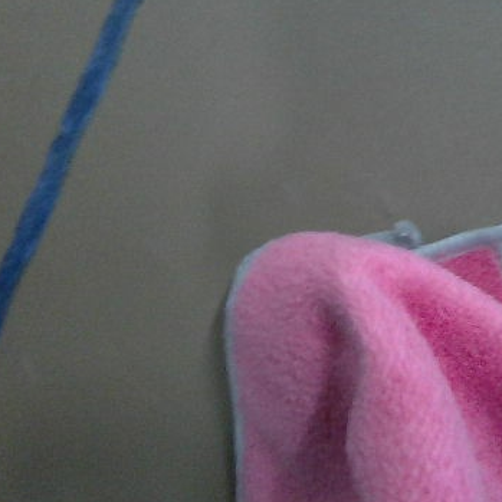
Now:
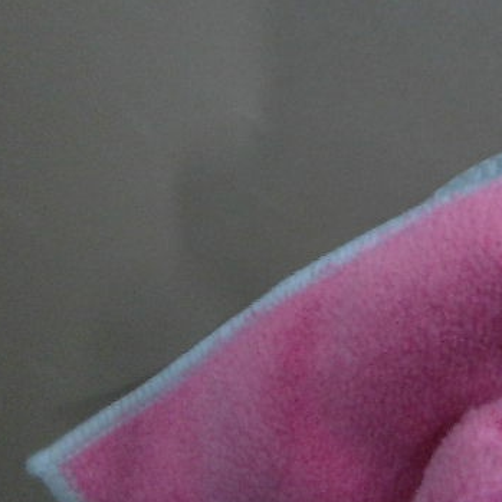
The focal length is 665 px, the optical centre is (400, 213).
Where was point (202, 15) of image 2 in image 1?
[355, 115]
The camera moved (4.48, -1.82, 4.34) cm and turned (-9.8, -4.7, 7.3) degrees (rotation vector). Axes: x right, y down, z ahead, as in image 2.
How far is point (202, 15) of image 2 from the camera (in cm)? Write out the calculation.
Same point in image 1: (355, 115)
Lens distortion: small
With the camera's turn undone = (355, 115) rotated by (9.8, 4.7, -7.3) degrees = (389, -1)
Shift in x = 389 - 202 = 187 px
Pixels from centre = 389 - 400 = -11 px
Depth = (focal length * move right - pixels from centre * move ahead) / shift = (665 * 4.48 - (-11) * 4.34) / 187 = (2979.2 - (-47.74)) / 187 = 3026.94 / 187 = 16.2 cm
